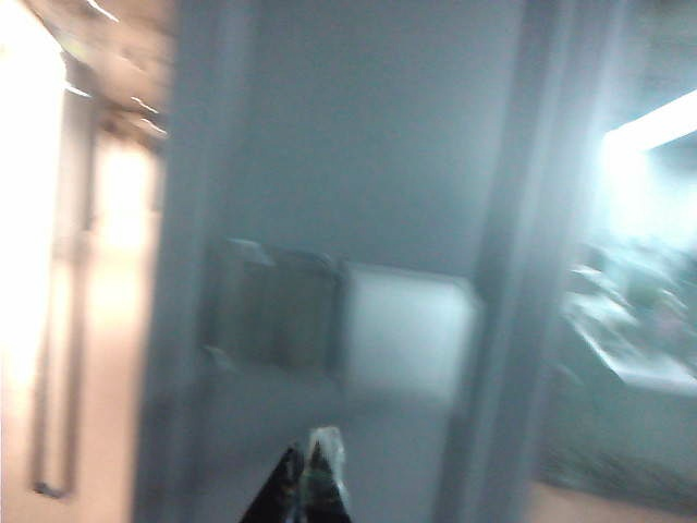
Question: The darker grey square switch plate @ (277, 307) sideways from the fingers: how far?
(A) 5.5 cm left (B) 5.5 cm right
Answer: A

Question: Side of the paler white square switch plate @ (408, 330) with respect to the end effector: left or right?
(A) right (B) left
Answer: A

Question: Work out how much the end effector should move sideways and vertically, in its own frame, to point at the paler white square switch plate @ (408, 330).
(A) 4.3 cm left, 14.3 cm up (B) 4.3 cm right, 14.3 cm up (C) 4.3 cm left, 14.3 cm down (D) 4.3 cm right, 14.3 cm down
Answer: D

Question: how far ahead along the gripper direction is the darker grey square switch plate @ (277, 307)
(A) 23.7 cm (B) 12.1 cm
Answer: A

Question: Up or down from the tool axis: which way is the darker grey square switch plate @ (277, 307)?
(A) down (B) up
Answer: A

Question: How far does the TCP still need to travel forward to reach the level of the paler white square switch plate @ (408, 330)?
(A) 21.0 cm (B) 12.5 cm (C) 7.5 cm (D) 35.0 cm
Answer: A

